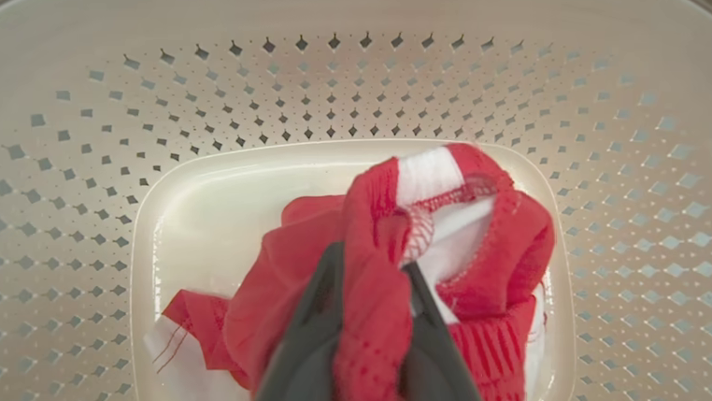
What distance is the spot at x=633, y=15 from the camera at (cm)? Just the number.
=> 13.3
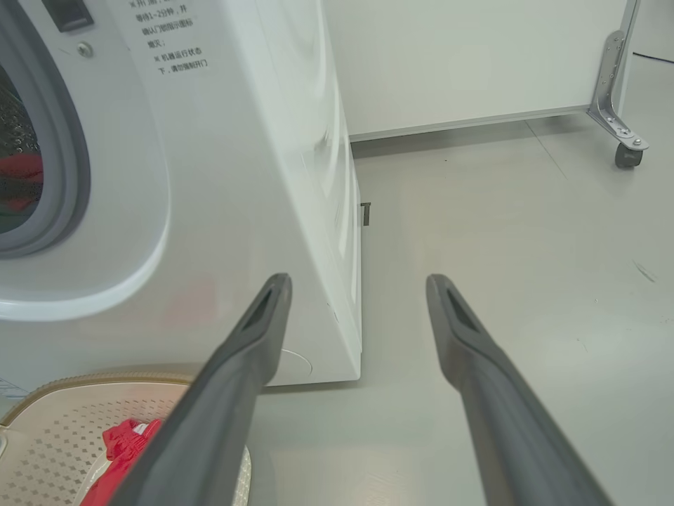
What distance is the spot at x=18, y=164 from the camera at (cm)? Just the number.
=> 34.0
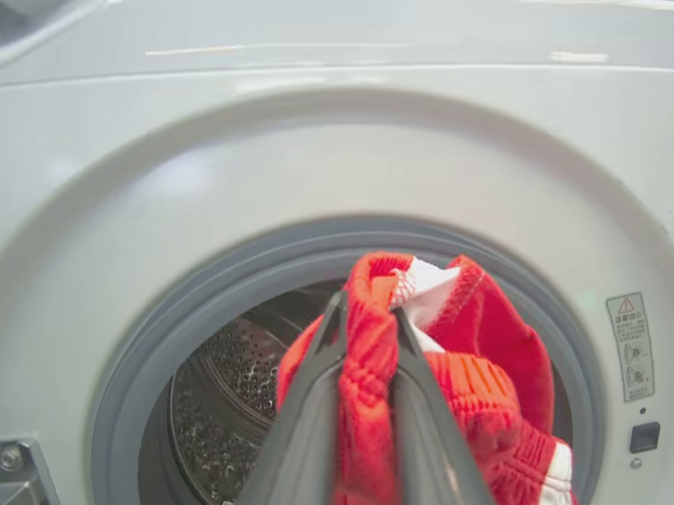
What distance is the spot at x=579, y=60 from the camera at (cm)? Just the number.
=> 15.5
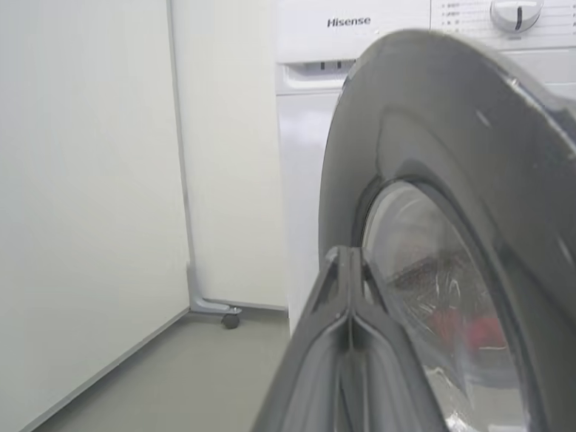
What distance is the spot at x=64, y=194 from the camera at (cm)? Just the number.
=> 93.6
